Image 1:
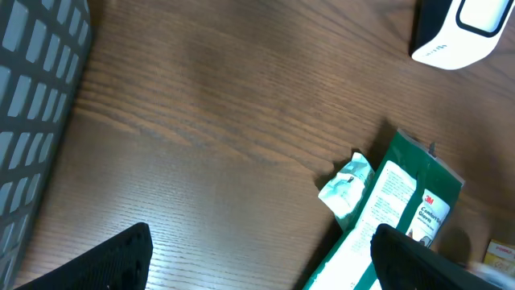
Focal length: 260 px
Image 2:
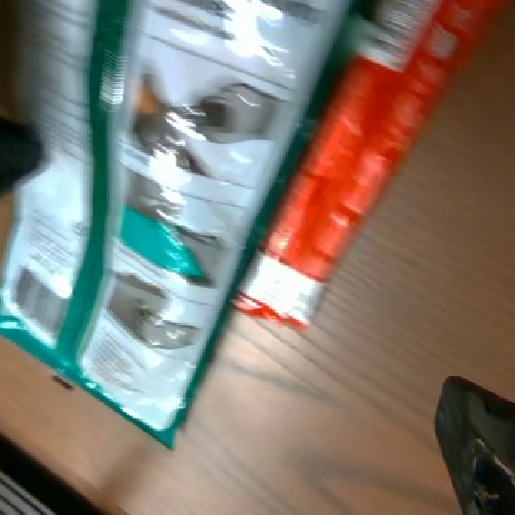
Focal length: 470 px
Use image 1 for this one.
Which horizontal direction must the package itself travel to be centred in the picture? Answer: Left
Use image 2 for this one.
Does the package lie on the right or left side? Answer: Left
